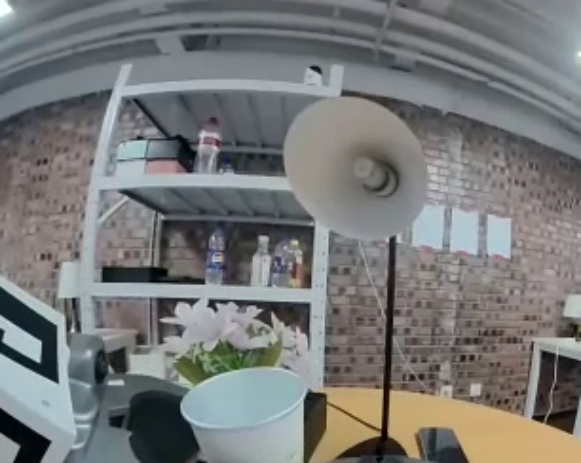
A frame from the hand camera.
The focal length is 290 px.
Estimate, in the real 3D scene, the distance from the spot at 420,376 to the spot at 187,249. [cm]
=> 161.6cm
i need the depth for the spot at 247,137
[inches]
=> 67.0in
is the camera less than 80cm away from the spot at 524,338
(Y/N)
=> N
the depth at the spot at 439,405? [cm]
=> 54.4cm
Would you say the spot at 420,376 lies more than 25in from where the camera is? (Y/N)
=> Y
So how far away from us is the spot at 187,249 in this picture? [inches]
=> 67.9in
